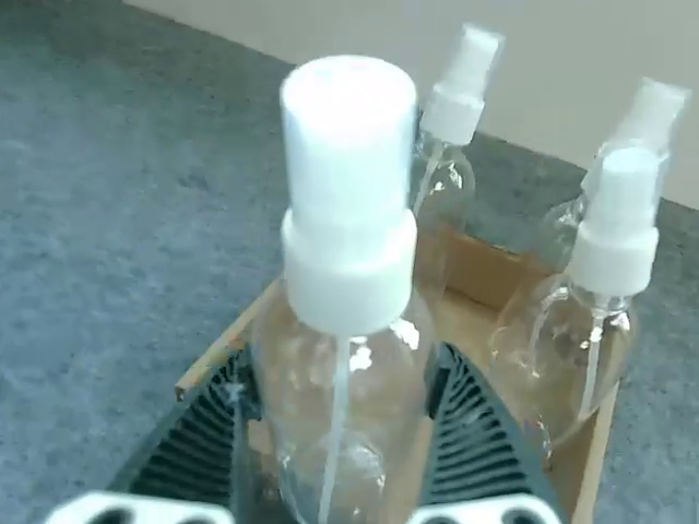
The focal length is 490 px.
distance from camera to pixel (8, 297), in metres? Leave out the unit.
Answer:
0.261
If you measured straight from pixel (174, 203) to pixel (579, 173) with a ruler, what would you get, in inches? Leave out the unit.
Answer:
12.3
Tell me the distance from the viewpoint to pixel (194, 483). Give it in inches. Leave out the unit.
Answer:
3.1
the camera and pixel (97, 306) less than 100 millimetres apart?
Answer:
No.
